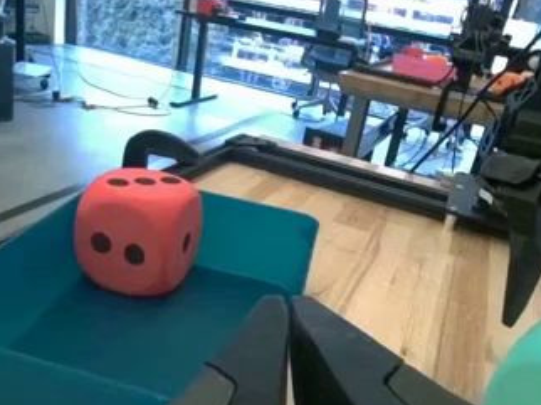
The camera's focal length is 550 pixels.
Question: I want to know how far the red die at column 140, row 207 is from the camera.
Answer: around 39.2 centimetres

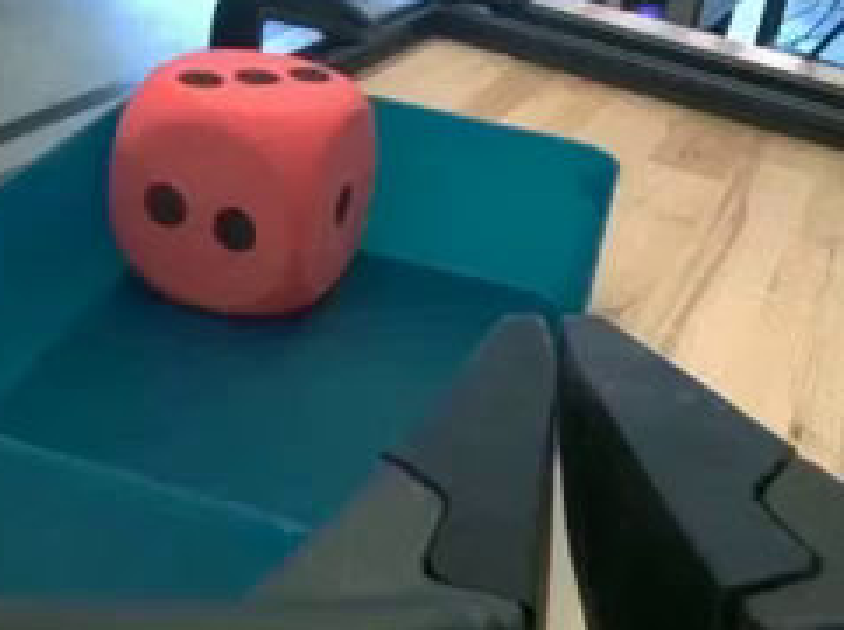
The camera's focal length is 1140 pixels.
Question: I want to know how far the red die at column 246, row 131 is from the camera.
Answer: around 39.2 centimetres

